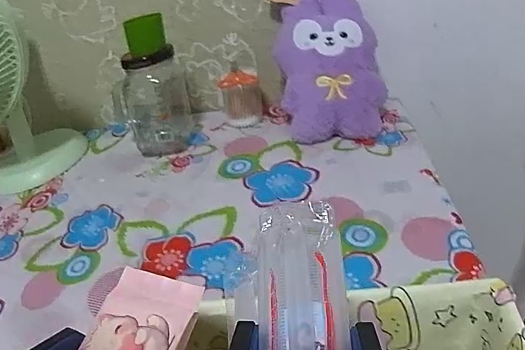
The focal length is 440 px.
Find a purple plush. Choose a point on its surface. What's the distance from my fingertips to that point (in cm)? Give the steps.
Where the fingertips would meet: pixel (307, 346), depth ~ 12.9 cm
Purple plush: pixel (334, 61), depth ~ 52.1 cm
Ahead = object depth - fingertip depth = 52.1 - 12.9 = 39.2 cm
Right of the fingertips ~ 3.8 cm
Down from the fingertips ~ -24.5 cm
Total distance = sqrt(ahead**2 + right**2 + down**2) = sqrt(39.2**2 + 3.8**2 + (-24.5)**2) = 46.4 cm
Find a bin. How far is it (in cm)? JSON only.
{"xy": [484, 329], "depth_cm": 21.8}
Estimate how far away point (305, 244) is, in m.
0.12
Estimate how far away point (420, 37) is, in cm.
61.6
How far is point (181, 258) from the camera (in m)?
0.40
